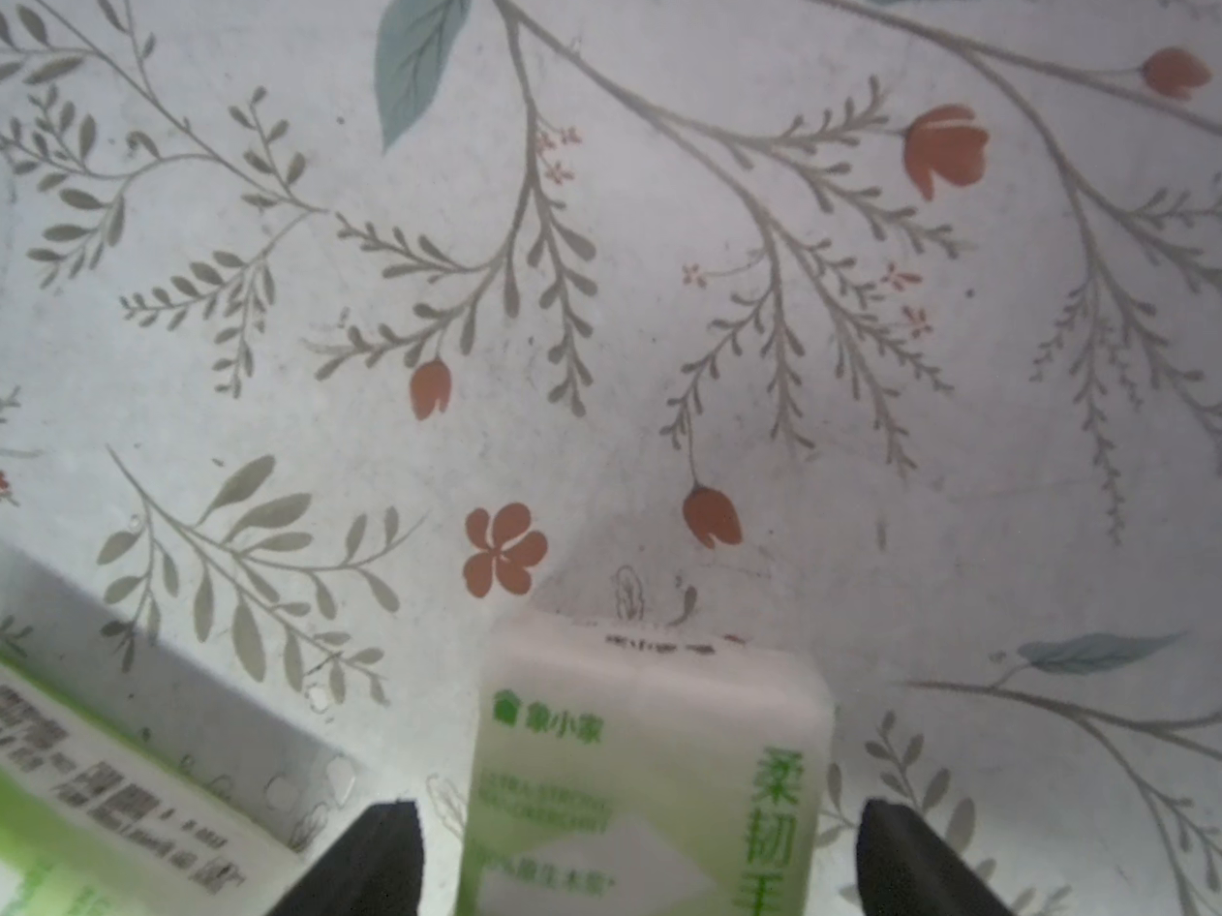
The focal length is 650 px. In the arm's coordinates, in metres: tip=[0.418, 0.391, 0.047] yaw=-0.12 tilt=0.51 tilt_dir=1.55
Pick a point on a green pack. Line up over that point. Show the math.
Green pack: pixel (634, 841)
Where the gripper would land: (640, 846)
Gap right in the picture: about 0.000 m
Gap up in the picture: about 0.002 m
Picture right, in the arm's axes = (cos(yaw), sin(yaw)) = (cos(-0.12), sin(-0.12)) = (0.993, -0.120)
Picture up, in the arm's axes = (-sin(yaw), cos(yaw)) = (0.120, 0.993)
Move = gap right * picture right + gap up * picture up = 0.000 * (0.993, -0.120) + 0.002 * (0.120, 0.993) = (0.000, 0.002) m
Goal = tip + move = (0.418, 0.391) + (0.000, 0.002) = (0.418, 0.393) m
Distance to move = sqrt(0.000^2 + 0.002^2) = 0.002 m
Lined up already (within 0.02 m)? 0.002 < 0.02, so yes
